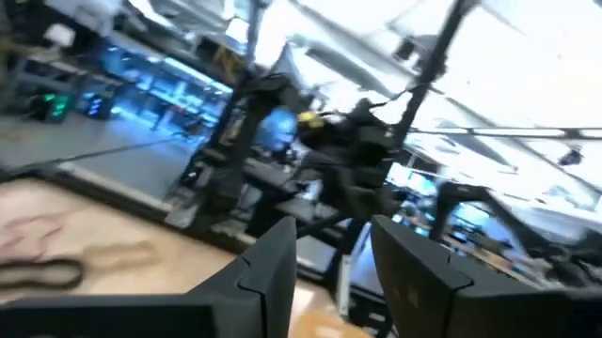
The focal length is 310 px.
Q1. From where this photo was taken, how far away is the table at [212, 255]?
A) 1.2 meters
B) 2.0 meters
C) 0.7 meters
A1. C) 0.7 meters

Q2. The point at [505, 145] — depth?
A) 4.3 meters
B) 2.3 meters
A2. A) 4.3 meters

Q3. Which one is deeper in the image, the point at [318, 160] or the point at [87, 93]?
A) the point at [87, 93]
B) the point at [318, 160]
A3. A) the point at [87, 93]

